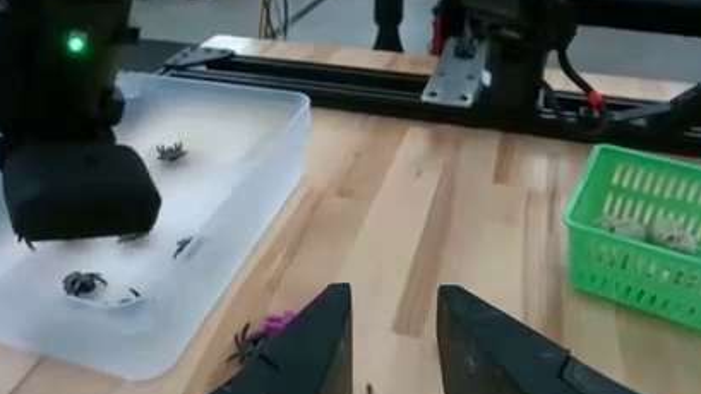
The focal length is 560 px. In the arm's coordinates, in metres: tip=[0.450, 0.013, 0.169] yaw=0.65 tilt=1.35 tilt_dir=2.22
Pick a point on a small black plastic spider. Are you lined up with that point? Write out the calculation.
Small black plastic spider: pixel (91, 278)
Spot straight below the gripper: below the image
Gap right in the image ≈ -0.174 m
Gap up in the image ≈ 0.199 m
Image right, in the arm's axes = (cos(yaw), sin(yaw)) = (cos(0.65), sin(0.65)) = (0.796, 0.605)
Image up, in the arm's axes = (-sin(yaw), cos(yaw)) = (-0.605, 0.796)
Move = gap right × image right + gap up × image up = -0.174 × (0.796, 0.605) + 0.199 × (-0.605, 0.796) = (-0.259, 0.053) m
Goal = tip + move = (0.450, 0.013) + (-0.259, 0.053) = (0.191, 0.066) m
Distance to move = √((-0.259)² + 0.053²) = 0.264 m
Lined up (within 0.02 m)? 0.264 ≥ 0.02, so no
